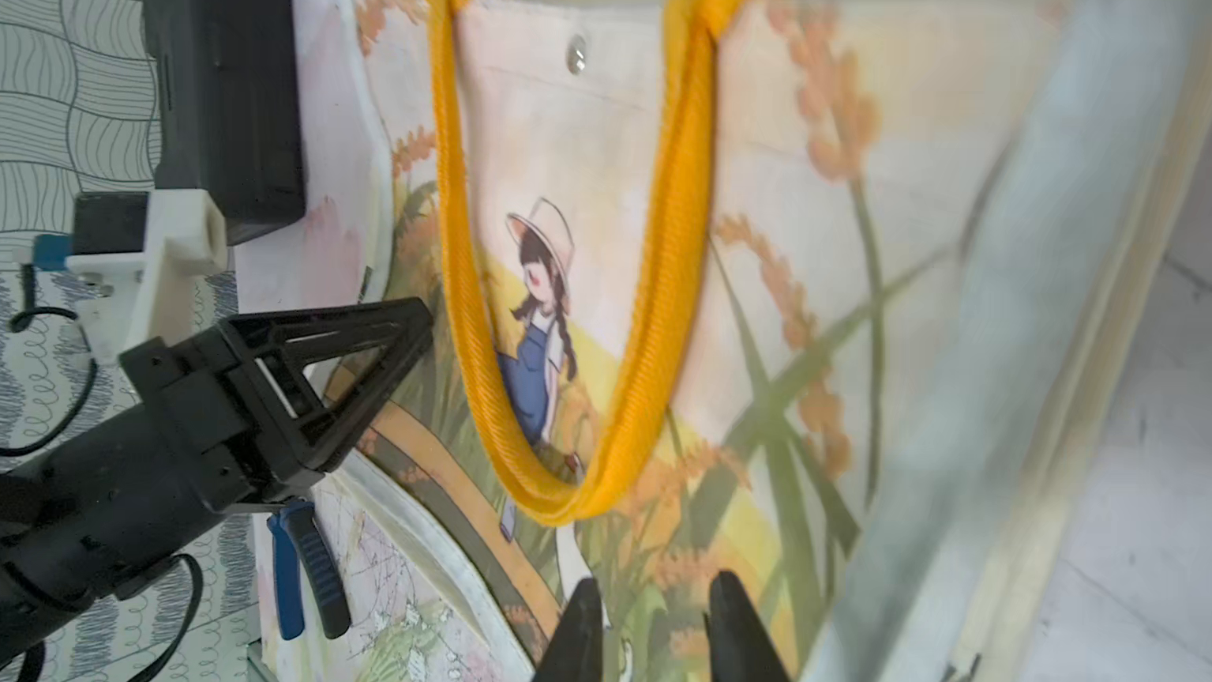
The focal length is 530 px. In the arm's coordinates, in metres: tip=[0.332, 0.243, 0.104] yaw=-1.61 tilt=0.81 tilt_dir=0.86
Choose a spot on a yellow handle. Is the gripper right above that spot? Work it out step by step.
Yellow handle: pixel (706, 4)
Where the gripper would land: (796, 507)
Gap right in the picture ≈ -0.006 m
Gap up in the picture ≈ 0.114 m
Picture right, in the arm's axes = (cos(yaw), sin(yaw)) = (cos(-1.61), sin(-1.61)) = (-0.039, -0.999)
Picture up, in the arm's axes = (-sin(yaw), cos(yaw)) = (0.999, -0.039)
Move = gap right × picture right + gap up × picture up = -0.006 × (-0.039, -0.999) + 0.114 × (0.999, -0.039) = (0.114, 0.002) m
New position = tip + move = (0.332, 0.243) + (0.114, 0.002) = (0.446, 0.245) m
Distance to move = √(0.114² + 0.002²) = 0.114 m
Lined up (within 0.02 m)? 0.114 ≥ 0.02, so no
